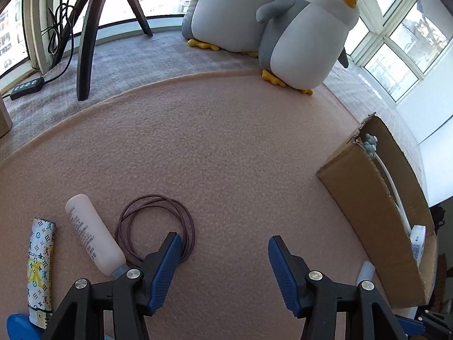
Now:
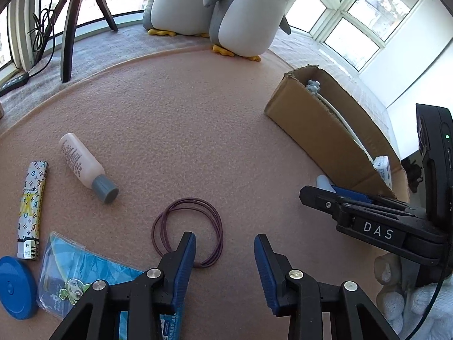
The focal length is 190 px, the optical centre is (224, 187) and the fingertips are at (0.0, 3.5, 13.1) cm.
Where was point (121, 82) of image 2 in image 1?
[150, 114]
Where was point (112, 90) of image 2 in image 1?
[137, 125]
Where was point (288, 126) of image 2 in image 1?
[341, 196]
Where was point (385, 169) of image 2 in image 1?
[421, 245]
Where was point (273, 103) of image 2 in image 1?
[330, 167]
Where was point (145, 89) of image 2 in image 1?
[180, 129]
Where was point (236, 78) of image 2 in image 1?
[288, 120]
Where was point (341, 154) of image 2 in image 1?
[387, 235]
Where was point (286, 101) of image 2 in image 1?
[346, 168]
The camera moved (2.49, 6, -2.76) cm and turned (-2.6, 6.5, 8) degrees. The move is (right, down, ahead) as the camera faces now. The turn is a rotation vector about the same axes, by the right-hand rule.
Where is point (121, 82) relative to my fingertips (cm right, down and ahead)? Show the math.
In image 1: (150, 114)
Lens distortion: too large to triangulate
Depth by eye ≈ 17.7 cm
Right of the camera ≈ -12.3 cm
Down from the camera ≈ -12.5 cm
Offset = (right, down, depth) − fingertips = (-12.3, -12.5, 17.7) − (0.0, 3.5, 13.1) = (-12.3, -16.0, 4.6) cm
Between the fingers? no
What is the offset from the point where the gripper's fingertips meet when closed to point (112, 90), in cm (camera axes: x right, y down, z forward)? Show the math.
In image 1: (137, 125)
Lens distortion: too large to triangulate
Depth by eye ≈ 16.7 cm
Right of the camera ≈ -12.8 cm
Down from the camera ≈ -11.0 cm
Offset = (right, down, depth) − fingertips = (-12.8, -11.0, 16.7) − (0.0, 3.5, 13.1) = (-12.8, -14.5, 3.6) cm
Between the fingers? no
